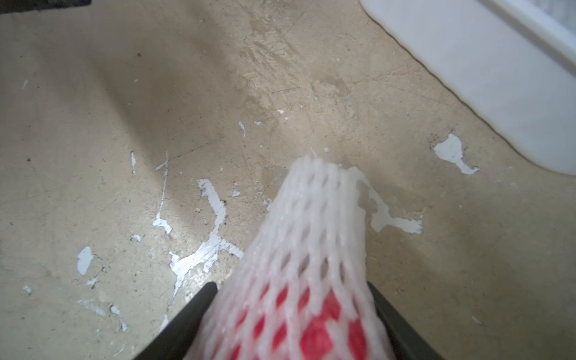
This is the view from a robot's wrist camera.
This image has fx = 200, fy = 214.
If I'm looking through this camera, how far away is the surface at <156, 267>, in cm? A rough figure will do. 14 centimeters.
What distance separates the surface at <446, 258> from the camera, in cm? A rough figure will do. 13 centimeters.
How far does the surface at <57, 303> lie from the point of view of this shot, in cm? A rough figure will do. 14 centimeters.
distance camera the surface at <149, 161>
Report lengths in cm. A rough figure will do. 16 centimeters.
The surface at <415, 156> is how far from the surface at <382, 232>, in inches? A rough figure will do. 2 inches.
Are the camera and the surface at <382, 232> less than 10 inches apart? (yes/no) Yes.
